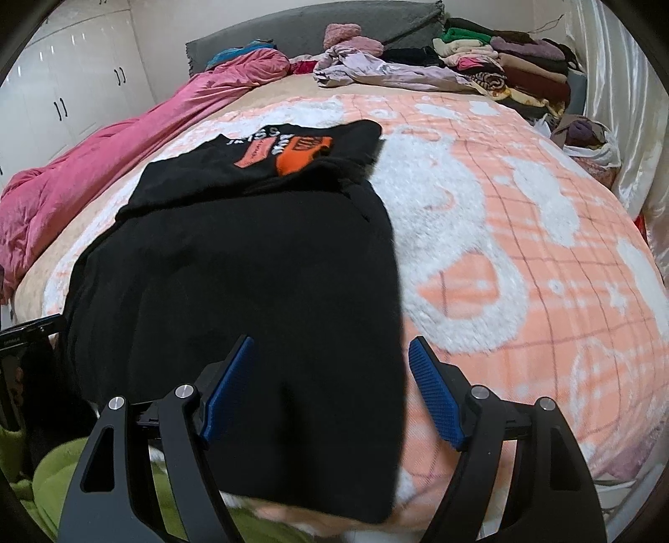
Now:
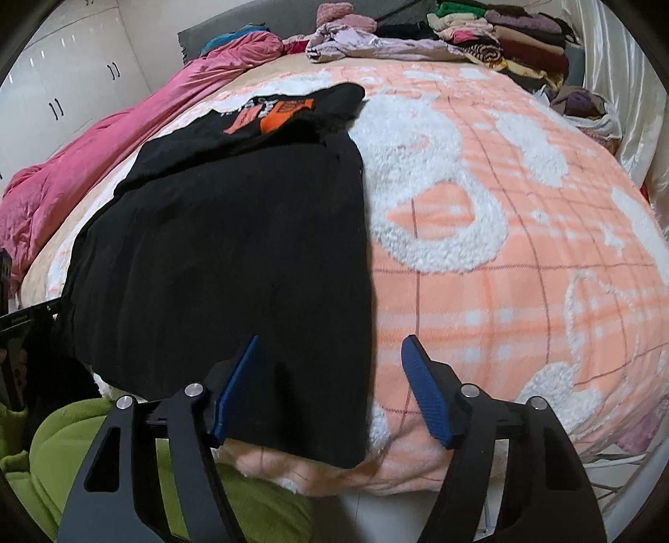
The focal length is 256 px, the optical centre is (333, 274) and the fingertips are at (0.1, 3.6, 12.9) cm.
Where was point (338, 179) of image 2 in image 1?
[369, 248]
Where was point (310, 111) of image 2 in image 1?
[330, 153]
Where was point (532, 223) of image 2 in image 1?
[549, 295]
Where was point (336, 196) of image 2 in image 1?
[367, 265]
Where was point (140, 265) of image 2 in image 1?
[151, 316]
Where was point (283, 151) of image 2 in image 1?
[304, 201]
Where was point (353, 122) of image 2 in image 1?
[372, 167]
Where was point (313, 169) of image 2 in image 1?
[340, 230]
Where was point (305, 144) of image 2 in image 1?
[326, 193]
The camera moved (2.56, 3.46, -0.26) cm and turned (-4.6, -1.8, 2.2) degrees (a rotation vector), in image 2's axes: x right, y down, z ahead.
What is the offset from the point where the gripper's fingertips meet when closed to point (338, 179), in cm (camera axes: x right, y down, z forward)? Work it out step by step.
Match in image 1: (369, 248)
Lens distortion: too large to triangulate
Depth by eye ≈ 17.1 cm
Right of the camera ≈ 0.4 cm
Down from the camera ≈ -6.7 cm
Offset = (right, down, depth) - fingertips = (0.4, -6.7, 17.1) - (0.1, 3.6, 12.9) = (0.3, -10.3, 4.2) cm
Would the fingertips close on that exact spot? no
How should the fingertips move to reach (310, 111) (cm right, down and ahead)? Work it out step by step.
Match in image 1: (330, 153)
Lens distortion: too large to triangulate
Depth by eye ≈ 22.8 cm
Right of the camera ≈ -2.3 cm
Down from the camera ≈ -17.1 cm
Offset = (right, down, depth) - fingertips = (-2.3, -17.1, 22.8) - (0.1, 3.6, 12.9) = (-2.4, -20.7, 9.9) cm
Would the fingertips close on that exact spot? no
